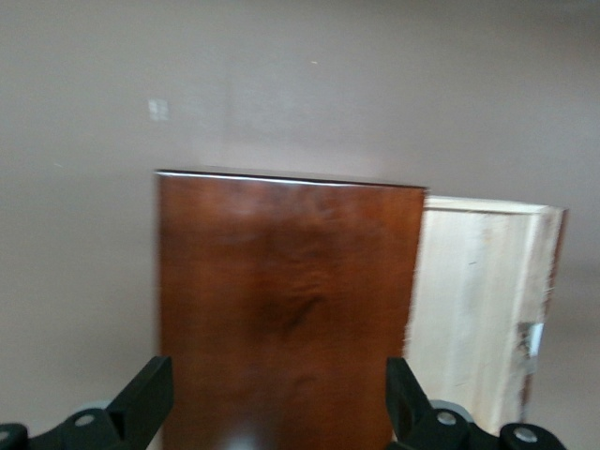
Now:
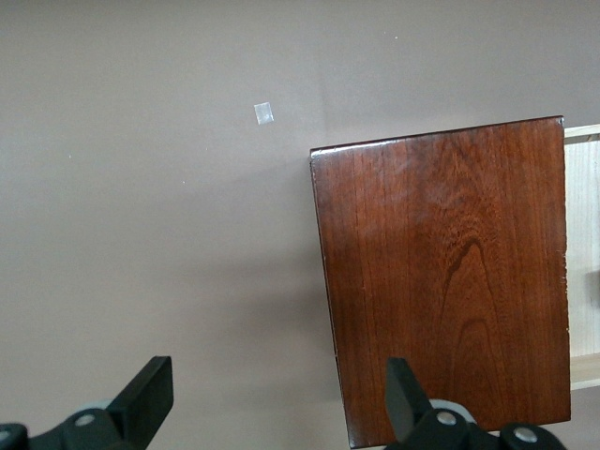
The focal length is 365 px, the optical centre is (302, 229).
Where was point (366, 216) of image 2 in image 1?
[207, 252]
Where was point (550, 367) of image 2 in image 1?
[377, 434]
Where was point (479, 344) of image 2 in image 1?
[310, 402]
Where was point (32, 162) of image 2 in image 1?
out of view
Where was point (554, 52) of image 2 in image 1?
[465, 114]
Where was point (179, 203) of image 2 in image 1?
[48, 188]
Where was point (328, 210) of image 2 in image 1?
[167, 239]
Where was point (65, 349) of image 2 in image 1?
out of view
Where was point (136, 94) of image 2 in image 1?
[12, 54]
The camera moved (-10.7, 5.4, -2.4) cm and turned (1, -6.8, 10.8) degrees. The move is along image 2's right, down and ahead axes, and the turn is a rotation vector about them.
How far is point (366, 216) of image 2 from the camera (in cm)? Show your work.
In image 1: (207, 252)
Lens distortion: small
Corrected for the turn = (207, 252) rotated by (-1, 6.8, -10.8) degrees = (258, 271)
Parallax in x = 258 - 366 = -108 px
Pixels from centre = 258 - 302 = -44 px
Depth = (focal length × move right - pixels from centre × move ahead) / parallax = (365 × (-10.7) - (-44) × (-2.4)) / (-108) = (-3905.5 - 105.6) / (-108) = -4011.1 / (-108) = 37.1 cm
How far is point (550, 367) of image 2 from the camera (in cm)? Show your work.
In image 1: (377, 434)
Lens distortion: small
Corrected for the turn = (377, 434) rotated by (-1, 6.8, -10.8) degrees = (464, 428)
Parallax in x = 464 - 550 = -86 px
Pixels from centre = 464 - 302 = 162 px
Depth = (focal length × move right - pixels from centre × move ahead) / parallax = (365 × (-10.7) - 162 × (-2.4)) / (-86) = (-3905.5 - (-388.8)) / (-86) = -3516.7 / (-86) = 40.9 cm
